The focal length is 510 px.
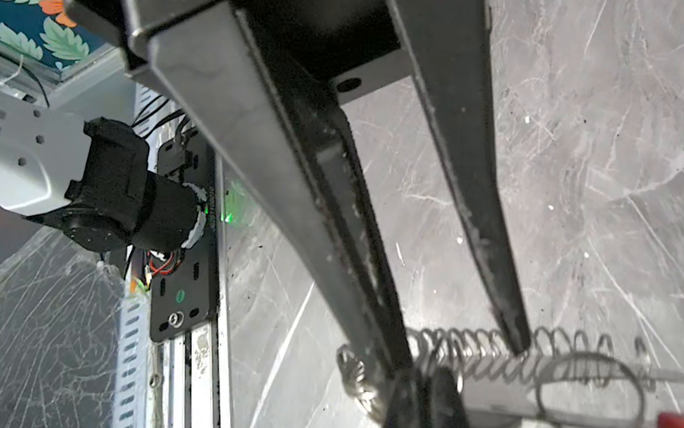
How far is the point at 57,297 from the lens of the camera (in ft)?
2.06

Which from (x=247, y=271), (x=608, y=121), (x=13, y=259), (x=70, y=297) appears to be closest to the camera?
(x=608, y=121)

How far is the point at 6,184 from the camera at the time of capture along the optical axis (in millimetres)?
407

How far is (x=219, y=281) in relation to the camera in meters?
0.52

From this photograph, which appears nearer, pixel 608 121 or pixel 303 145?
pixel 303 145

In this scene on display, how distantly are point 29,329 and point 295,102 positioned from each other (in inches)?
24.69

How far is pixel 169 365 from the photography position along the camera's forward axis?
519mm

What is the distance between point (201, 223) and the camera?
53.6 cm

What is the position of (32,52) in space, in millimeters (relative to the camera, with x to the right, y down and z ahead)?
(-418, -215, 749)

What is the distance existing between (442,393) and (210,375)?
17.03 inches

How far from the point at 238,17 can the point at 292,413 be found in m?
0.39

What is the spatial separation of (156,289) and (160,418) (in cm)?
10.3

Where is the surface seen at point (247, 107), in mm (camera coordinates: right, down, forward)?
(-17, -19, 98)

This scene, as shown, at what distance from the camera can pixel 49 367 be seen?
1.973 feet

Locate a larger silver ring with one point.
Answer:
(589, 397)

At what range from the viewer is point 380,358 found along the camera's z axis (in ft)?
0.34

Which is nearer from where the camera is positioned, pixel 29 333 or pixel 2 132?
pixel 2 132

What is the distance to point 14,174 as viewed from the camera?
1.308ft
